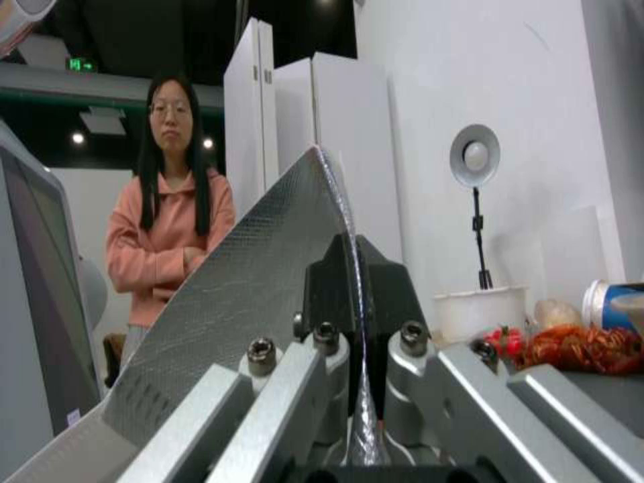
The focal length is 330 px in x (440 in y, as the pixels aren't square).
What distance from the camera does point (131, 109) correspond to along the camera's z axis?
4296 millimetres

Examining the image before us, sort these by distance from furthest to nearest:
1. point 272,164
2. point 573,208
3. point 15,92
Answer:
point 15,92 > point 272,164 > point 573,208

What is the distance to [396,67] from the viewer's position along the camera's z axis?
166.7 cm

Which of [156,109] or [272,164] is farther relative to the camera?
[272,164]

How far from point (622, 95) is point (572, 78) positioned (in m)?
0.121

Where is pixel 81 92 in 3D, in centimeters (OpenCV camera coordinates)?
(-287.8, -135.8, 383.5)

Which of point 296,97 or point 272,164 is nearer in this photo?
point 272,164

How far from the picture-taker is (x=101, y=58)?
3.974 metres

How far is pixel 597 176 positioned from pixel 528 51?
364mm

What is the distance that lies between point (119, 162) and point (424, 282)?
5245mm

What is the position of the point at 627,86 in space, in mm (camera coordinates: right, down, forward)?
(814, -319, 875)

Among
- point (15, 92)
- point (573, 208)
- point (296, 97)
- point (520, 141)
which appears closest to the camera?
point (573, 208)

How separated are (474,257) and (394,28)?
3.288ft

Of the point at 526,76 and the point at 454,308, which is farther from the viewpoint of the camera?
the point at 526,76

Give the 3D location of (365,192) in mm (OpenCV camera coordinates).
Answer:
(204, -192, 1614)

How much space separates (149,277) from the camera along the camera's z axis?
1003mm

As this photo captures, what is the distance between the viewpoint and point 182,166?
111.6 centimetres

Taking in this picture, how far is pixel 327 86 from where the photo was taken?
62.00 inches

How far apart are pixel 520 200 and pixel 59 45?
4.949 metres

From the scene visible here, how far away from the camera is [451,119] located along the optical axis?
1.331 m

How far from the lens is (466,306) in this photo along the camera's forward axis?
30.03 inches

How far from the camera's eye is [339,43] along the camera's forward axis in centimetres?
436.4

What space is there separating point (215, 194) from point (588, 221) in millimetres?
1100
